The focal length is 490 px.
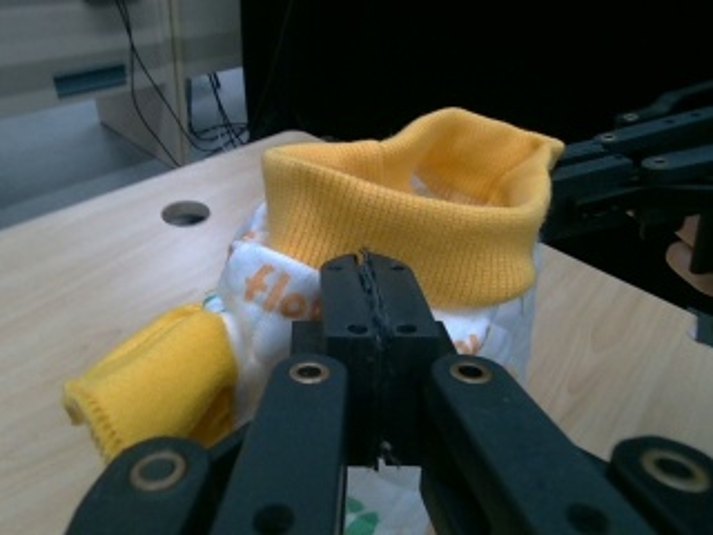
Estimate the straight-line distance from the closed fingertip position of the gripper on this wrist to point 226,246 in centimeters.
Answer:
36.3

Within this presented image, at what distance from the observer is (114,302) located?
37.8cm

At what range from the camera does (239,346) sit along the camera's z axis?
0.353 ft

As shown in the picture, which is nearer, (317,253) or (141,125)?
(317,253)

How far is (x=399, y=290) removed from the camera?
9.0 cm

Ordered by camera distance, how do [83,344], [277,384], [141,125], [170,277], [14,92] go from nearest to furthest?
1. [277,384]
2. [83,344]
3. [170,277]
4. [14,92]
5. [141,125]

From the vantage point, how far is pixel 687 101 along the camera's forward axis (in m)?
0.199

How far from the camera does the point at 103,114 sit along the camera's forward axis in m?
1.812

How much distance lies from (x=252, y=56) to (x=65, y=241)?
1.208 m

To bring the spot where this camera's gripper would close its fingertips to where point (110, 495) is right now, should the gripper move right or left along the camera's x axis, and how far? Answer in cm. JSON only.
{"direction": "left", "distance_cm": 2.5}

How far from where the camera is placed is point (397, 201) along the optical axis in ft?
0.324

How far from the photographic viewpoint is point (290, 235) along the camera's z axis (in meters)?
0.109

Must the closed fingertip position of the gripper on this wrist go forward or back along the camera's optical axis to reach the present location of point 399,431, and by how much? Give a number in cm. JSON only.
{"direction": "back", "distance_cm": 3.4}

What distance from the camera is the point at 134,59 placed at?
4.386 ft

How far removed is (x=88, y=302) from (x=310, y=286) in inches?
13.41

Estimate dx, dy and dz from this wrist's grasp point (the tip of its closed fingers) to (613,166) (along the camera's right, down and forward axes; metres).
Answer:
(0.083, -0.040, 0.048)

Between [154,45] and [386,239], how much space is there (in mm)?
1537

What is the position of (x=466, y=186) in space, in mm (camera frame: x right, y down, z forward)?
(35, -26, 159)

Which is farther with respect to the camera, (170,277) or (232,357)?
(170,277)

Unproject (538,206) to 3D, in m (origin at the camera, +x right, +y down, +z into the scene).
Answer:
(0.040, -0.014, 0.111)

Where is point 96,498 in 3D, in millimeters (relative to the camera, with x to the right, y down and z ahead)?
(-28, 25, 49)

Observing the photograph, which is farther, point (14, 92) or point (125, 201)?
point (14, 92)

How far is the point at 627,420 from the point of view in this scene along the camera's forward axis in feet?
1.184

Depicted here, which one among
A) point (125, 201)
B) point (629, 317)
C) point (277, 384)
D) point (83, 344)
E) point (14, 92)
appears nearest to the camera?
point (277, 384)

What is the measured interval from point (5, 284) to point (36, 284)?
2.5 centimetres

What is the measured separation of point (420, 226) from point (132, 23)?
1502mm

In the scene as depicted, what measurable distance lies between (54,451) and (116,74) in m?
1.338
